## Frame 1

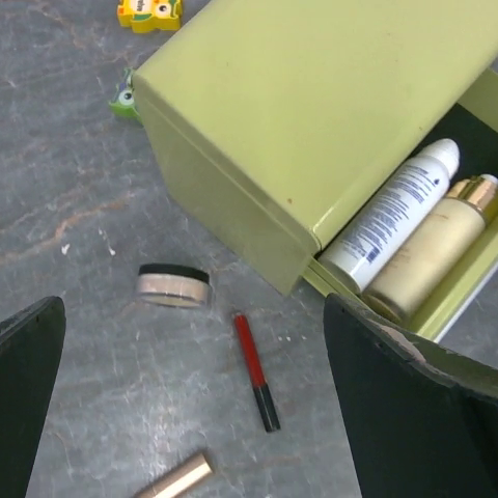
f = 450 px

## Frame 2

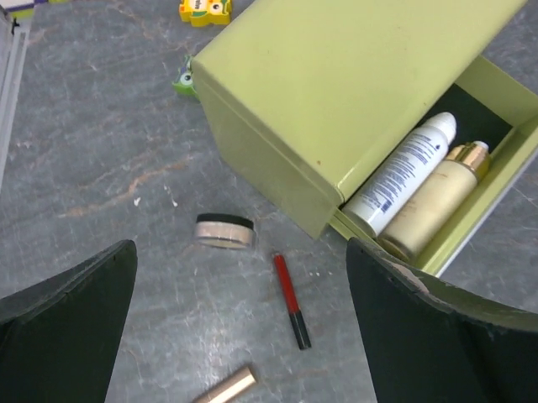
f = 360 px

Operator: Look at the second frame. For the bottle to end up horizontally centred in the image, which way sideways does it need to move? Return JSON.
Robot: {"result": "left"}
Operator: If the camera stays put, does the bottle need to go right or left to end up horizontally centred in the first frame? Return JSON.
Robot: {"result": "left"}
